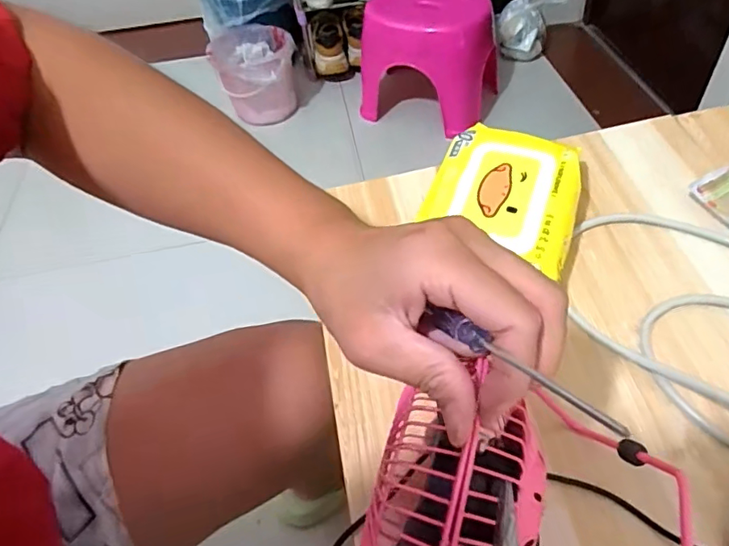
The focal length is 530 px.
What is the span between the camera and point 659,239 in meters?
0.39

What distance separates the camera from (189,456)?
39.7 cm

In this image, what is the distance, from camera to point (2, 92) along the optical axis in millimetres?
260

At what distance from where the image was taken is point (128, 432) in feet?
1.30

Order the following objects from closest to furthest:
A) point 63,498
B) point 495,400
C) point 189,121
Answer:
1. point 495,400
2. point 189,121
3. point 63,498

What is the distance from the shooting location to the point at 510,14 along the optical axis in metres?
1.46

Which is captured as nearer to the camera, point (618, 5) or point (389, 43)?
point (389, 43)

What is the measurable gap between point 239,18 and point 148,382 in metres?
1.26

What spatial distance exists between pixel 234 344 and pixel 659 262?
1.066 feet

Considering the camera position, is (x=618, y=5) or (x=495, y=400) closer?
(x=495, y=400)

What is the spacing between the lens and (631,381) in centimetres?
33.5

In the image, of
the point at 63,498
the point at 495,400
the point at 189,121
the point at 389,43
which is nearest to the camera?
the point at 495,400

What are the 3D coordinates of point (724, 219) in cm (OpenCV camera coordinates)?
(27.9, -4.1, 38.4)

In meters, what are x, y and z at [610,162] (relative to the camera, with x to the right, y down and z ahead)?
(0.224, -0.101, 0.458)

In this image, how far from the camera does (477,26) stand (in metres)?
1.18

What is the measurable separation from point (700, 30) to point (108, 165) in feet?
5.20

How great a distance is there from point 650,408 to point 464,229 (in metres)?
0.21

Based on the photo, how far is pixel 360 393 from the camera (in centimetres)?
36.1

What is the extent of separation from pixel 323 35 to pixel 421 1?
0.35m

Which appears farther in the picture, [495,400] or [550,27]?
[550,27]

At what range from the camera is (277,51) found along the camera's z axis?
131.8cm

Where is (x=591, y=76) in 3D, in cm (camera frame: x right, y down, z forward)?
(71.2, -61.7, 155.8)

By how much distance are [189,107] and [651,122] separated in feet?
1.36
